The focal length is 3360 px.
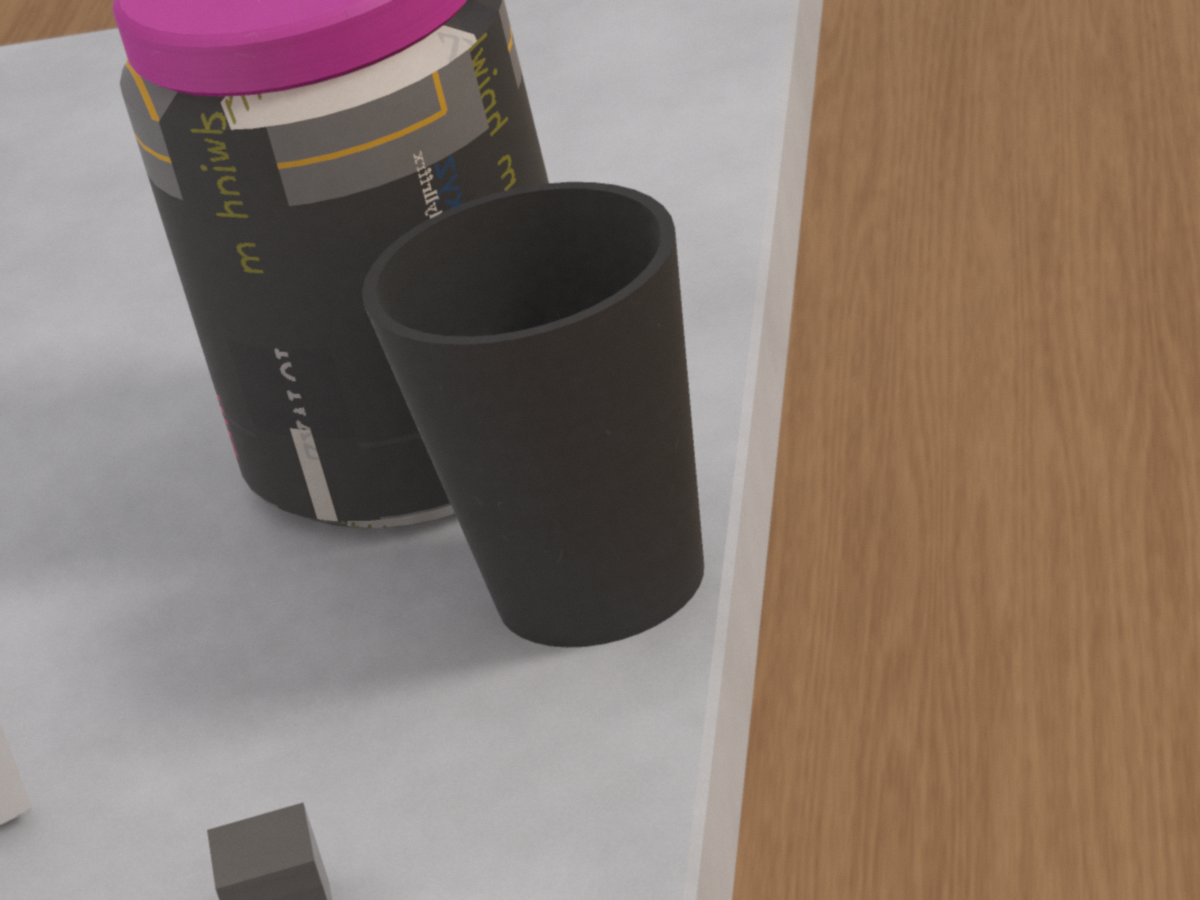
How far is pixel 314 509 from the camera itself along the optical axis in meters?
0.776

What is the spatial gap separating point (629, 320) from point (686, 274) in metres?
0.176

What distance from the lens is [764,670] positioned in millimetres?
2006

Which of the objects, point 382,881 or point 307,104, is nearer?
point 382,881

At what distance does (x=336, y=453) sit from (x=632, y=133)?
0.653 feet

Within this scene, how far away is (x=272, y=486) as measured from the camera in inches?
30.79

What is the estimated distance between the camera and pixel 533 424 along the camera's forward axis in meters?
0.683

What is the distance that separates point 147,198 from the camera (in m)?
0.959

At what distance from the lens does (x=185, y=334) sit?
88.3 cm

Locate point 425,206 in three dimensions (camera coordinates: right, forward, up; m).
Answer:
(-0.038, 0.735, 0.053)

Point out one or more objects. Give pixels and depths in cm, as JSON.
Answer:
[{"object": "cup", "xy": [553, 402], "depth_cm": 68.0}]

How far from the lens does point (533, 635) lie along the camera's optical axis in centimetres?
72.5

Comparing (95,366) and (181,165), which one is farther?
(95,366)

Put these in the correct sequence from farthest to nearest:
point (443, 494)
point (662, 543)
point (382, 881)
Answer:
point (443, 494) > point (662, 543) > point (382, 881)

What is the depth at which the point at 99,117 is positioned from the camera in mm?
1014

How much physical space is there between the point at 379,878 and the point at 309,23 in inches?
7.16

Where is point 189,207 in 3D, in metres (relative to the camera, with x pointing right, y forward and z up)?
(-0.091, 0.743, 0.054)

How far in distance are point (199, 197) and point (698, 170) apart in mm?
200
